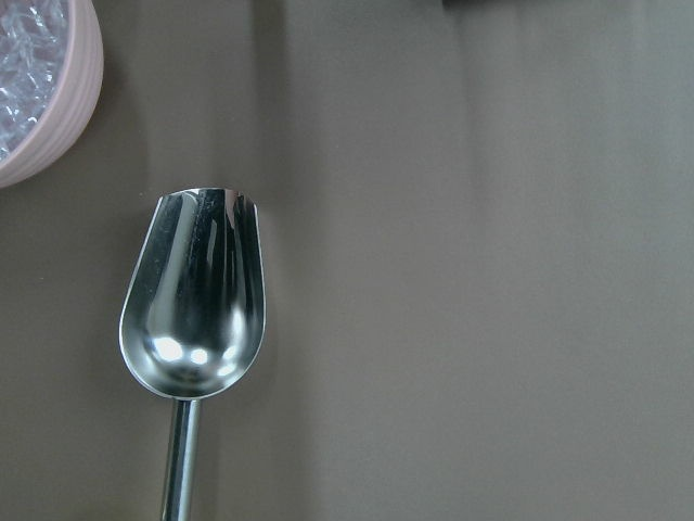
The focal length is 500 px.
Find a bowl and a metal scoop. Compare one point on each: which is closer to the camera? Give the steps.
Bowl: at (66, 114), depth ≈ 30.2 cm
Metal scoop: at (193, 308), depth ≈ 34.6 cm
Comparison: 30.2 < 34.6
Closer: bowl
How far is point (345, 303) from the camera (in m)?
0.37
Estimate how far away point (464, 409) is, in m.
0.37
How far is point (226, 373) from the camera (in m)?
0.34
